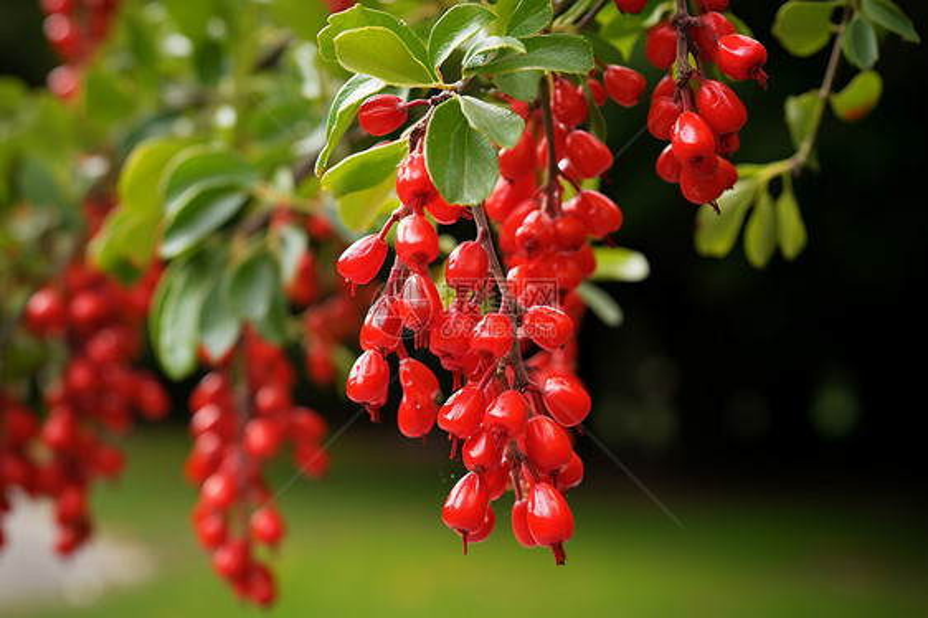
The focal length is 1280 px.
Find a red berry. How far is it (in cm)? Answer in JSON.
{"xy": [720, 108], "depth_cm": 19.1}
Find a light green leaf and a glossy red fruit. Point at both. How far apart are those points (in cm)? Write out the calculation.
Light green leaf: pixel (544, 57), depth ≈ 19.4 cm
Glossy red fruit: pixel (549, 518), depth ≈ 18.5 cm
Gap across the image ≈ 6.8 cm
Depth gap = 19.4 − 18.5 = 0.9 cm
Straight-line distance = √(gap across the image² + depth gap²) = √(6.8² + 0.9²) = 6.9 cm
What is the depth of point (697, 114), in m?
0.191
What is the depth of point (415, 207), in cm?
19.2
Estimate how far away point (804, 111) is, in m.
0.276
